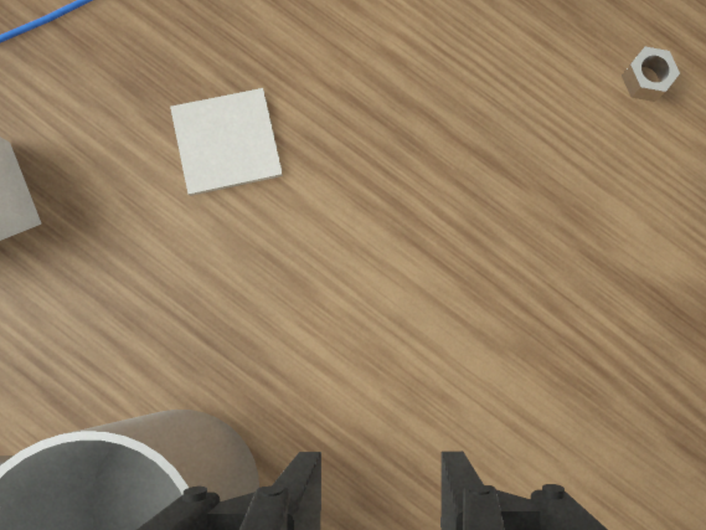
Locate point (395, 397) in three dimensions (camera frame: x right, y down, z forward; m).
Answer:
(0.023, 0.072, 0.306)

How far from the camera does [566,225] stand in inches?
12.47

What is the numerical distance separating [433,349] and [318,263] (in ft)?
0.260

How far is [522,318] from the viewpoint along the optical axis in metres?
0.309

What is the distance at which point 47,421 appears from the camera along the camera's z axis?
314 mm

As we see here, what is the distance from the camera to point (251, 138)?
13.00 inches

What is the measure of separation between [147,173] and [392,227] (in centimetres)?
13.9

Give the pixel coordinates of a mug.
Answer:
(87, 487)

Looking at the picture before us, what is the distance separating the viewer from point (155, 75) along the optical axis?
343 millimetres

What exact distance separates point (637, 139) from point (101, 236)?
30.9 cm

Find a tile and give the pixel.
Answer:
(226,142)

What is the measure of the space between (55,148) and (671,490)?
38.7cm

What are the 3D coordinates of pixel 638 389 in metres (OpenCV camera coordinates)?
(0.158, 0.069, 0.300)

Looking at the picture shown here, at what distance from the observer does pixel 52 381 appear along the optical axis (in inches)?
12.49

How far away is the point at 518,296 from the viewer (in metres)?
0.312

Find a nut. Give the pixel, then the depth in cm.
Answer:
(655, 63), 32.4 cm

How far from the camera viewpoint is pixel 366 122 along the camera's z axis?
33.3cm
